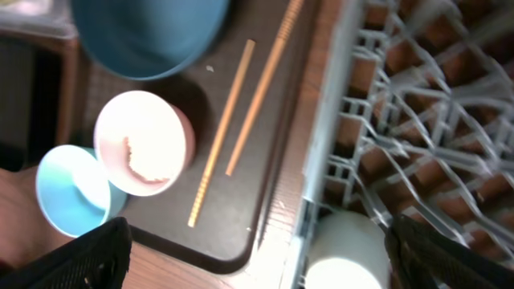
- vertical error from the tool axis to the light blue bowl near column 145, row 36, wrist view: Up by 6 cm.
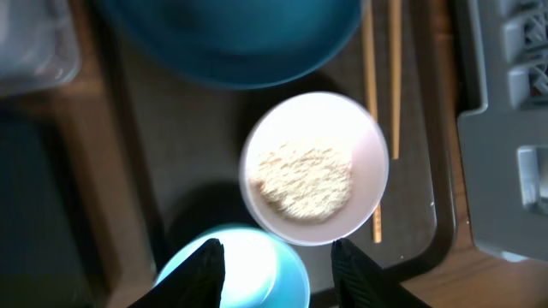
- vertical error from the tool axis to the dark blue bowl near column 238, row 44, wrist view: Up by 5 cm.
